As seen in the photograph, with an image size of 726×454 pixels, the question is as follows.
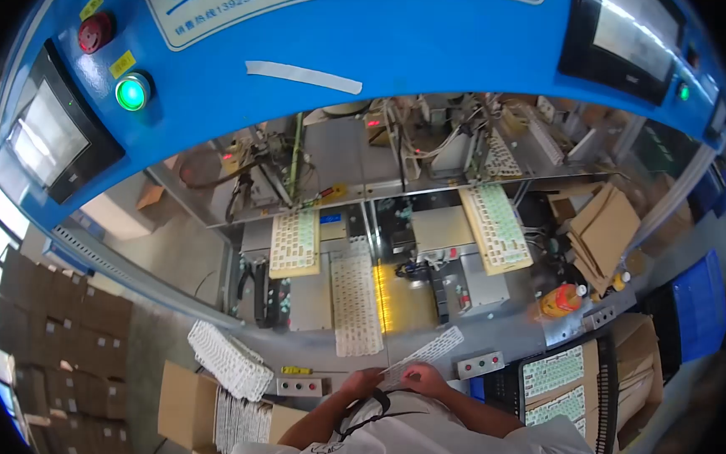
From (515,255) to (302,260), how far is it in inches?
23.16

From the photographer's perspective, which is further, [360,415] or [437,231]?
[437,231]

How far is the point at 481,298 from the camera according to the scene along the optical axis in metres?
0.693

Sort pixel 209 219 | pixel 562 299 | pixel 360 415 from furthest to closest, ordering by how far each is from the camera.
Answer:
pixel 209 219 → pixel 562 299 → pixel 360 415

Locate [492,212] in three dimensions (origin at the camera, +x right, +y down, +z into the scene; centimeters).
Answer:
(37.8, -4.3, 68.6)

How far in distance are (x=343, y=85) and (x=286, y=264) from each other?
2.022ft

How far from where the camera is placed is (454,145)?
2.206 feet

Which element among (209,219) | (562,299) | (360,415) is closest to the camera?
(360,415)

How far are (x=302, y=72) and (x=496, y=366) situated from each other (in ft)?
2.684

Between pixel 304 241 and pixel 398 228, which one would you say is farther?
pixel 398 228

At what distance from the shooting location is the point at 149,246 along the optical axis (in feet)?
5.779

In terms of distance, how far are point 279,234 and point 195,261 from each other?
1.440 meters

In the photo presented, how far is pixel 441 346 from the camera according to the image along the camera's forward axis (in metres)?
0.627

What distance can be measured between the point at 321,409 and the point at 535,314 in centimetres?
74.7

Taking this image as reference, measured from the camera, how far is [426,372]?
0.540 m

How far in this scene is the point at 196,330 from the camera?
0.777m

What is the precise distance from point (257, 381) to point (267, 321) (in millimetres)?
216

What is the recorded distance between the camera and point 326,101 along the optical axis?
0.149 metres

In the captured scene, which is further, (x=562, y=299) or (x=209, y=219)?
(x=209, y=219)

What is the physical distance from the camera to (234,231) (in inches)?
37.58

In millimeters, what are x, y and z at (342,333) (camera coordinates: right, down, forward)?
(-64, 330, 748)

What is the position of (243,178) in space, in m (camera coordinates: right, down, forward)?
(-0.287, -0.118, 0.562)

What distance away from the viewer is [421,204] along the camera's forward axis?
994mm
